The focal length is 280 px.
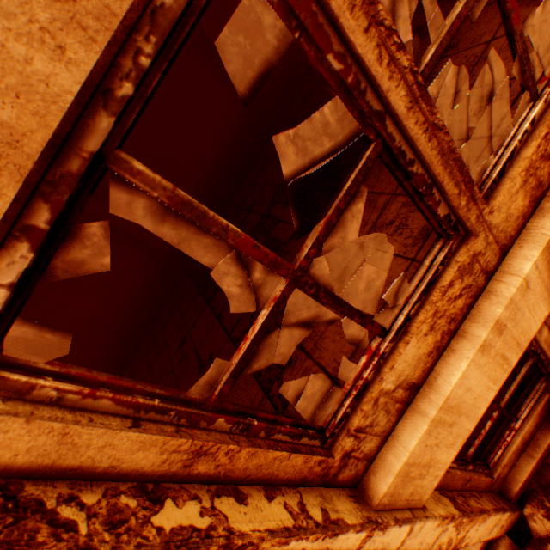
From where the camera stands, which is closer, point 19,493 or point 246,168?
point 19,493

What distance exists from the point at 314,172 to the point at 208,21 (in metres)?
5.54

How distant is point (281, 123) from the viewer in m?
5.78

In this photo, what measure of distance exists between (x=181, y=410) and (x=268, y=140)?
19.5 ft

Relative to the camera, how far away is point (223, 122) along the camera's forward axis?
25.0ft

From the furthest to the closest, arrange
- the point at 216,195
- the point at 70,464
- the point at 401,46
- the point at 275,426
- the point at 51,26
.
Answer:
the point at 216,195 → the point at 275,426 → the point at 401,46 → the point at 70,464 → the point at 51,26

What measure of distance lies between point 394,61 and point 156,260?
8017 millimetres

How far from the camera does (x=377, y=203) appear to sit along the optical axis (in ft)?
8.75

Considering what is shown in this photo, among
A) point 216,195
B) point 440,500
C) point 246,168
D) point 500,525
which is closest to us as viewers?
point 440,500

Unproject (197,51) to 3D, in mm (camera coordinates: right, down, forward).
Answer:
(-1940, -5584, 6859)

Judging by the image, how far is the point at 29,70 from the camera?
52cm

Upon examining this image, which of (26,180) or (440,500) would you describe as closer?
(26,180)

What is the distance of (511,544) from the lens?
3.18 meters

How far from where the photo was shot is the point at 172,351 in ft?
15.2

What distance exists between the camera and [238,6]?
6.97 m

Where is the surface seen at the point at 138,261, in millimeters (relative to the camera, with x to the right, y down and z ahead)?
(-3827, -374, 7727)

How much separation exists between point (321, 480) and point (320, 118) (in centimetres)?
476

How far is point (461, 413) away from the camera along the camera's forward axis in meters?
1.72

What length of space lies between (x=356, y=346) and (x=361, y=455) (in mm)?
759

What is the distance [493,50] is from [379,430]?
131 inches

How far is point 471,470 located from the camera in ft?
9.04

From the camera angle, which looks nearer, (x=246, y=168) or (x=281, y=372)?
(x=281, y=372)

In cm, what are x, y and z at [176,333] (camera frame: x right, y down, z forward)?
(-173, 102, 484)
